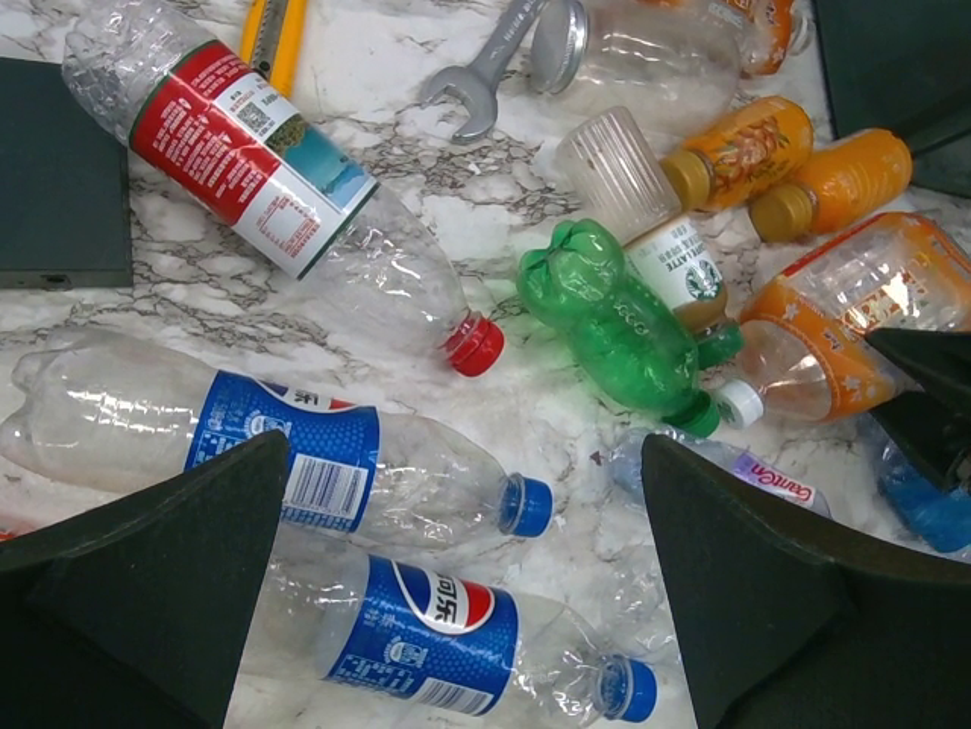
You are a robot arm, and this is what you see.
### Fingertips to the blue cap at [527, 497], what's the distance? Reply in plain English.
Distance from the fingertips to the blue cap at [527, 497]: 15.6 cm.

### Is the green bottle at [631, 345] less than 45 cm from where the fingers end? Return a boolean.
true

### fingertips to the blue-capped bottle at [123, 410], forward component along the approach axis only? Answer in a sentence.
The axial distance from the jaws to the blue-capped bottle at [123, 410] is 5.1 cm.

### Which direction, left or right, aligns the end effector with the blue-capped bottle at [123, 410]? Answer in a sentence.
The side of the gripper that the blue-capped bottle at [123, 410] is on is the left.

